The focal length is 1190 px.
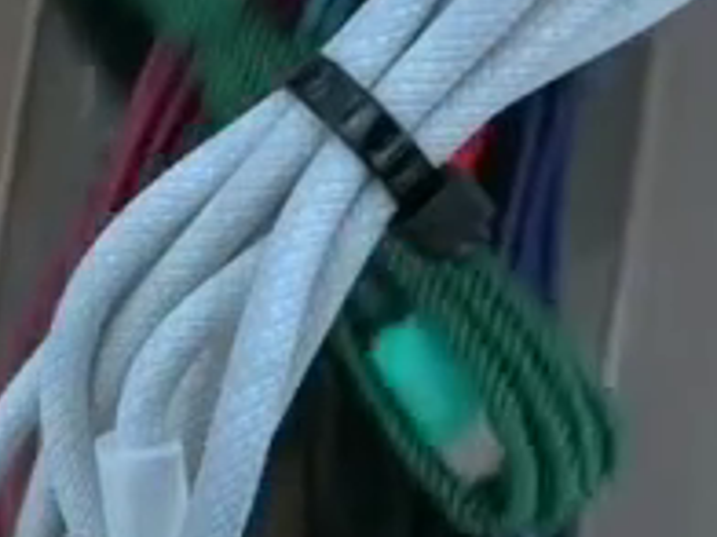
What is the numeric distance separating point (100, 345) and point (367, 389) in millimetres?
94

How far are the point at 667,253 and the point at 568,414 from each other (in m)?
0.075

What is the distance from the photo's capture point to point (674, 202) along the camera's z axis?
0.251 meters

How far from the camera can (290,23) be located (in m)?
0.212

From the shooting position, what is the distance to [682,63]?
0.838 ft

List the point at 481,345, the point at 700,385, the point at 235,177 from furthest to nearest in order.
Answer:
the point at 700,385
the point at 481,345
the point at 235,177

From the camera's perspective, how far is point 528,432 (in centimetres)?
18.0

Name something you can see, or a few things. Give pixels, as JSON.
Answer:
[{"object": "white bundled cable", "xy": [327, 184]}]

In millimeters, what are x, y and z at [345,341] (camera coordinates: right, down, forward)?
(-3, 11, 187)

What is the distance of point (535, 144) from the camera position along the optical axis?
22.9cm

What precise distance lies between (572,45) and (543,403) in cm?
8.9

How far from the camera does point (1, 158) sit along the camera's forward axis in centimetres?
24.7

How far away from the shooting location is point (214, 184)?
0.304ft

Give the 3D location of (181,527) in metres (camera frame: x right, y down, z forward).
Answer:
(-0.013, 0.020, 0.090)

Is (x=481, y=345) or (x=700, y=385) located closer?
(x=481, y=345)

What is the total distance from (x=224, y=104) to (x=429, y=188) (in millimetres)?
115

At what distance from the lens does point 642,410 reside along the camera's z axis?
244 mm

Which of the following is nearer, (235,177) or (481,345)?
(235,177)
